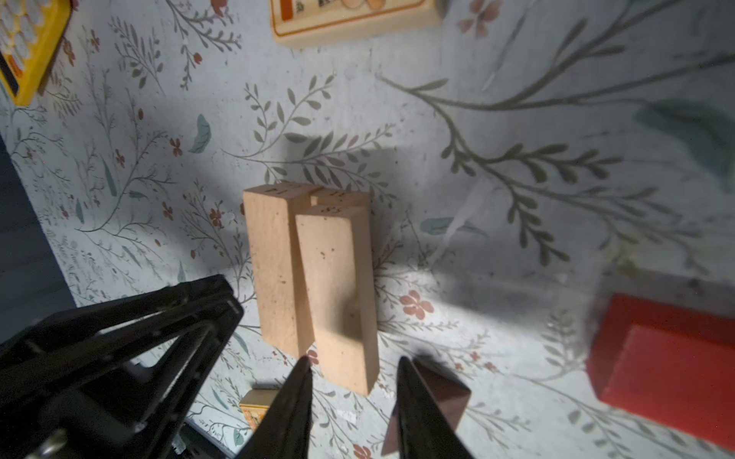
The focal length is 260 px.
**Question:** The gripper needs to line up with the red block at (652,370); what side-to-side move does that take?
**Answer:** Right by 8.2 centimetres

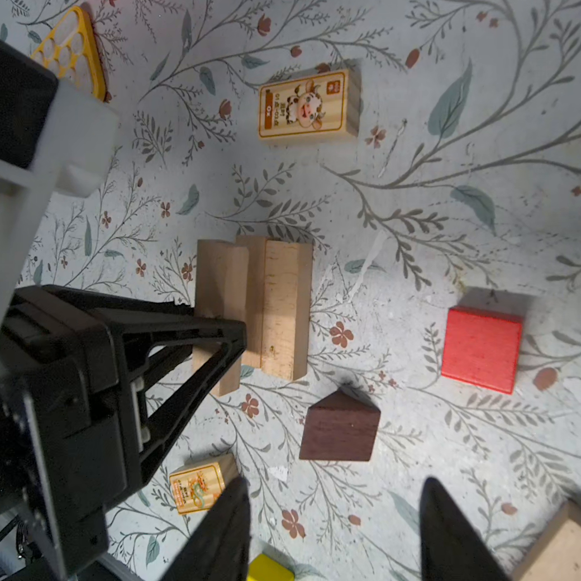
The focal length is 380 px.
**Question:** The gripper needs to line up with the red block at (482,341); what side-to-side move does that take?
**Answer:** Right by 6.5 centimetres

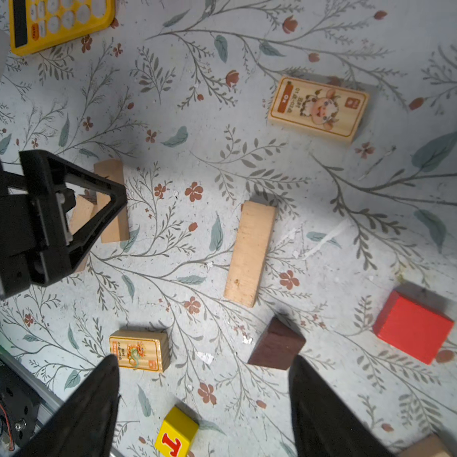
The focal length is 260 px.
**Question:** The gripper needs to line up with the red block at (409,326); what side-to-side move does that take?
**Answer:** Right by 12.8 centimetres

